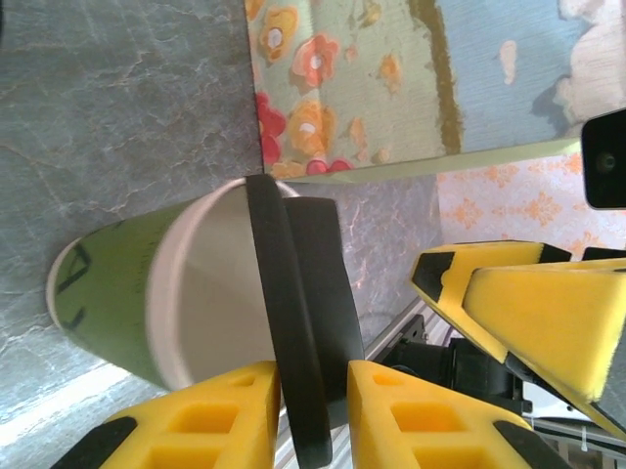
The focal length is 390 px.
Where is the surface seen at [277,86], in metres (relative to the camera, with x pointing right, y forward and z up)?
(-0.023, 0.281, 0.109)

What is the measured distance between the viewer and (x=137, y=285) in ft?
0.39

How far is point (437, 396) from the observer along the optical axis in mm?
71

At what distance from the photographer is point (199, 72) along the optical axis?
0.25m

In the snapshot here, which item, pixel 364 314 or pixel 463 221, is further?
pixel 463 221

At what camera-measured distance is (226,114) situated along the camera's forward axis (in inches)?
10.73

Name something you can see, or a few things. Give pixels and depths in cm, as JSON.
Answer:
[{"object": "olive-green paper cup", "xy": [106, 292], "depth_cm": 13.3}]

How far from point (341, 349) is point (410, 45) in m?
0.20

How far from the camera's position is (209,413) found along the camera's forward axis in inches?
2.81

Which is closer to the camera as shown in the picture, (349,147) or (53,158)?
(53,158)

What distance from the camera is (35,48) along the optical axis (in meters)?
0.18

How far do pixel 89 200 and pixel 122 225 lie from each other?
50 mm

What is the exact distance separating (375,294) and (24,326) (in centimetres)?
36.4

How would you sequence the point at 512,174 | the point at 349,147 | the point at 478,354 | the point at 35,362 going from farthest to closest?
the point at 512,174, the point at 478,354, the point at 349,147, the point at 35,362

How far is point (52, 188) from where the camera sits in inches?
7.09

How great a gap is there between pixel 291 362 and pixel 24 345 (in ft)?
0.51

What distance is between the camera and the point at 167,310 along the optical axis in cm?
10.4

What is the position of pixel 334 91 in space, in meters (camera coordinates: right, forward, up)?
(0.017, 0.259, 0.097)
